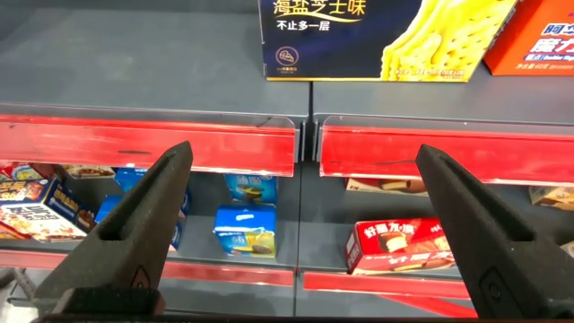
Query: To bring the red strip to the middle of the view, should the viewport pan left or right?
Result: right
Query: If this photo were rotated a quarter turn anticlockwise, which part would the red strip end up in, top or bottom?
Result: top
